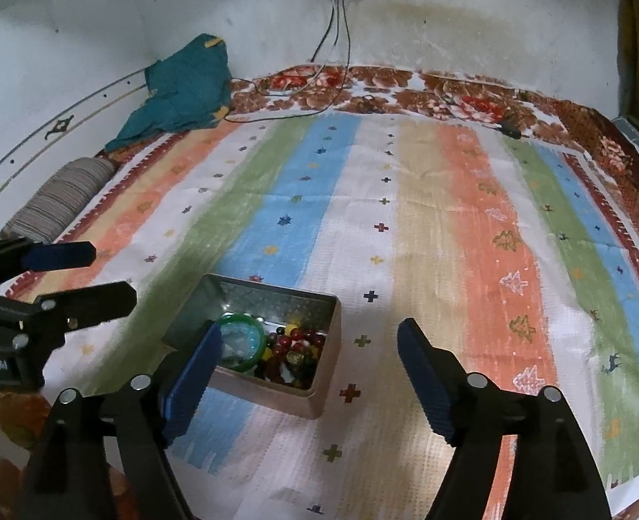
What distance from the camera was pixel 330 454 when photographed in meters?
0.192

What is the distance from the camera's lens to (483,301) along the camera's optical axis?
291 mm

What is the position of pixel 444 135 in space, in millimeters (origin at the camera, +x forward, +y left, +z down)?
(592, -305, -299)

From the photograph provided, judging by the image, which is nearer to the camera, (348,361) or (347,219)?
(348,361)

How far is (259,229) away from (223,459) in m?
0.310

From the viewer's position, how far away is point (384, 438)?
0.655 ft

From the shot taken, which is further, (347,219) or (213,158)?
(213,158)

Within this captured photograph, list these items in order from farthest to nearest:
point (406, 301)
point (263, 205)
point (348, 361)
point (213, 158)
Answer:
point (213, 158) → point (263, 205) → point (406, 301) → point (348, 361)

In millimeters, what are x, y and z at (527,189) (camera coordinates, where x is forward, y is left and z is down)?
(435, -409, -136)

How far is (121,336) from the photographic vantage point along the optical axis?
28.2 centimetres

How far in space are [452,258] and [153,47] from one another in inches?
59.78

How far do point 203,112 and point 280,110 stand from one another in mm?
266

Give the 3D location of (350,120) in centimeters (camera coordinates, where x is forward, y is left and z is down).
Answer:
(67.5, -8.3, -36.2)

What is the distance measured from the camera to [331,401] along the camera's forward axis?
9.08 inches

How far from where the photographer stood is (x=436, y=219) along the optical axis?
1.264 feet

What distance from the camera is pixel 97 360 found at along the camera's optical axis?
256 mm

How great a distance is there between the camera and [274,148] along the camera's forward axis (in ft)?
1.945

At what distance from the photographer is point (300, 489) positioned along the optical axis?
0.550 ft

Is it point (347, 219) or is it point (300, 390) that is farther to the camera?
point (347, 219)

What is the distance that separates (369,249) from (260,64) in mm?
1010

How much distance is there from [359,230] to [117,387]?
14.46 inches

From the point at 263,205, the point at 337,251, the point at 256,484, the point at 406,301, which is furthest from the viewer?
the point at 263,205

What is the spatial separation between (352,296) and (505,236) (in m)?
0.250
